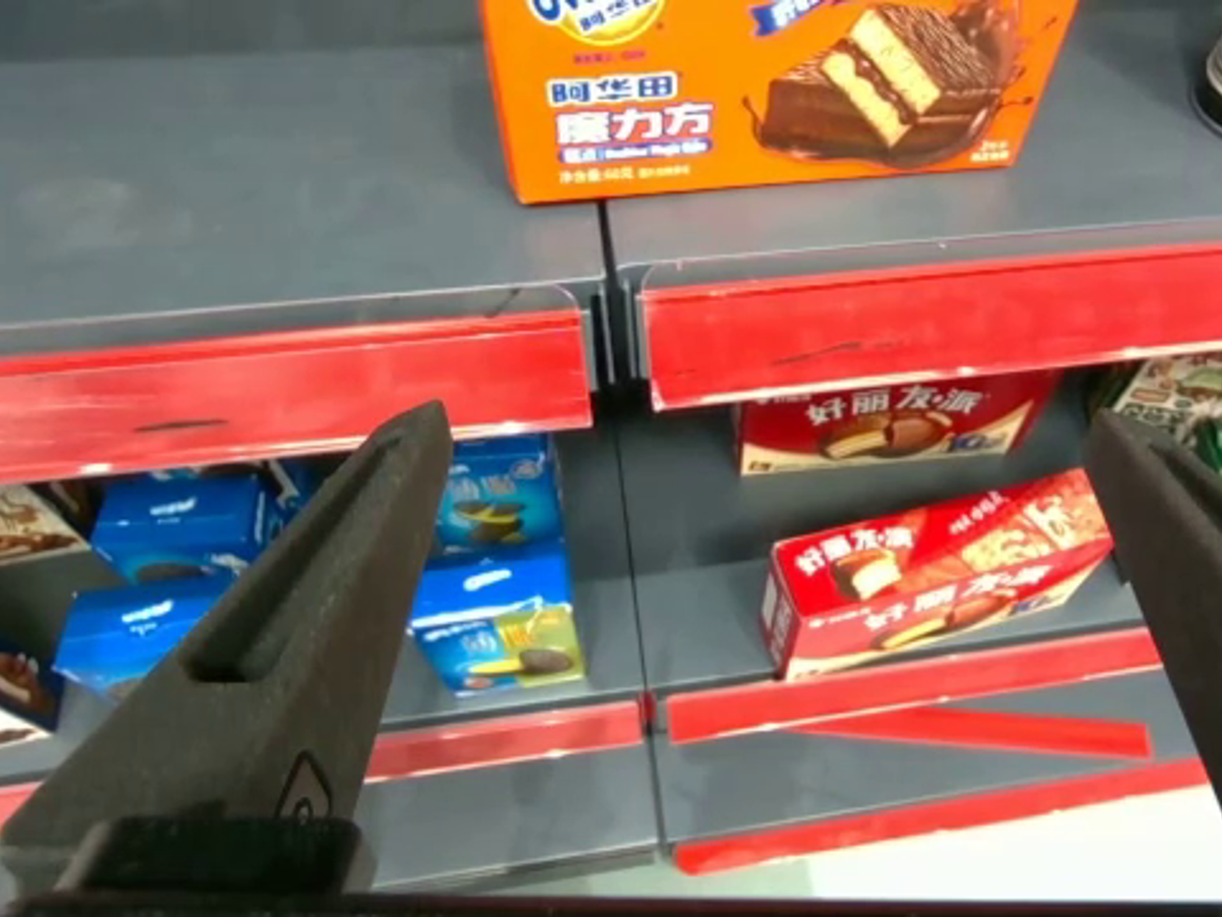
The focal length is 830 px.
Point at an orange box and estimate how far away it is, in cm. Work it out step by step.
Position in the image: (770, 92)
Opposite edges: (497, 101), (1037, 101)
Size in pixels = 1037 - 497 = 540 px
Physical size ≈ 18.5 cm
Depth = focal length · physical size / size in pixels = 830 · 18.5 / 540 = 28.4 cm
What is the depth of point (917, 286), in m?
0.290
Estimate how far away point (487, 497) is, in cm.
58.8
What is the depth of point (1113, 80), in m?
0.339
